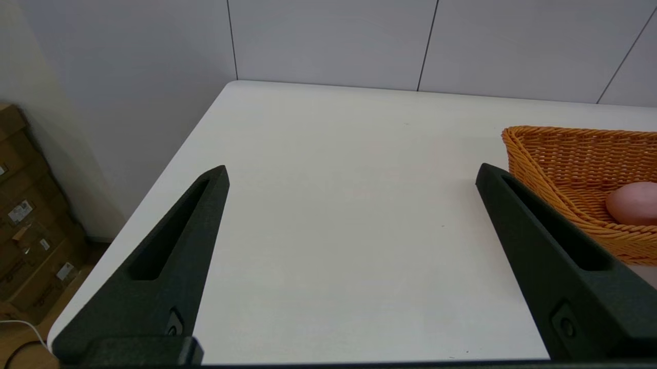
the basket depth value: 17.8 inches
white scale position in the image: not in the image
